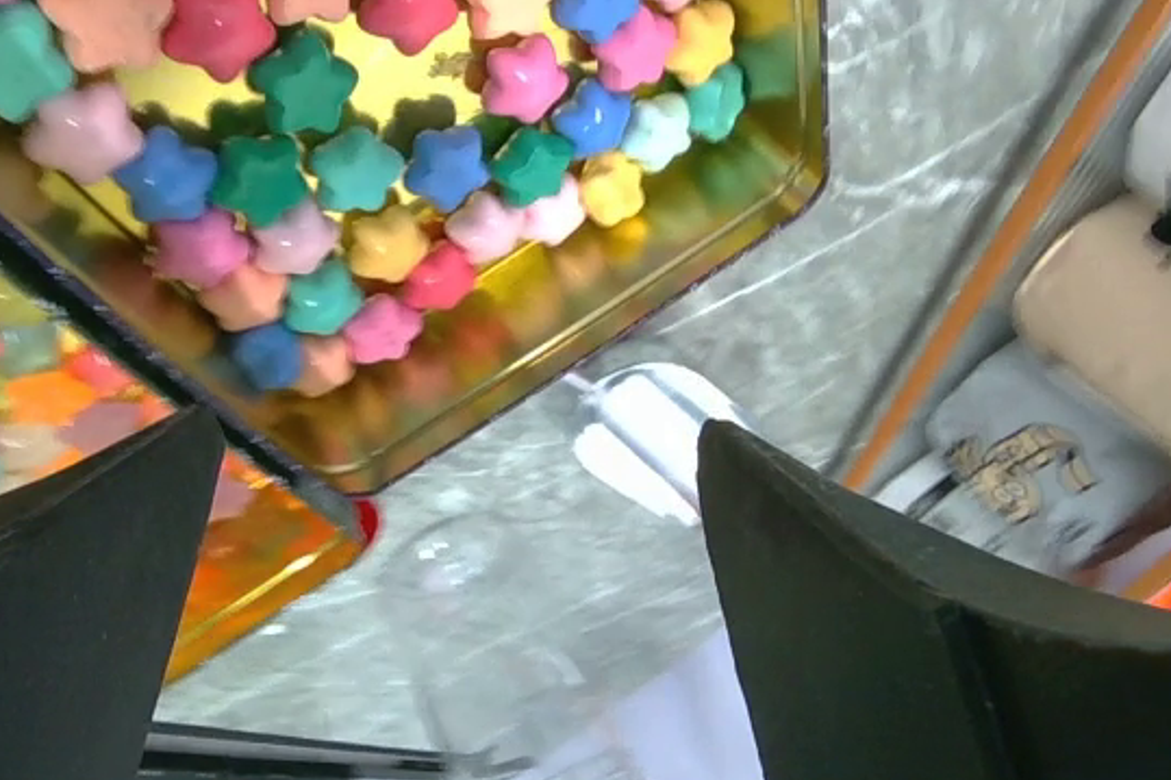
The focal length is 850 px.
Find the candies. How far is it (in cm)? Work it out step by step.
Pixel: (303, 83)
Edge pixels: (269, 57), (340, 124)
Apparent size = sqrt((340 - 269)**2 + (124 - 57)**2) = 98 px
True size ~ 2.2 cm
Depth = focal length * true size / apparent size = 850 * 2.2 / 98 = 19.1 cm
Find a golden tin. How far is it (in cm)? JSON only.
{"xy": [778, 66], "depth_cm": 23.7}
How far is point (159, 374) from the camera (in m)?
0.182
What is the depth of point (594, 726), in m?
0.352
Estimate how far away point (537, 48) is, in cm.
21.6
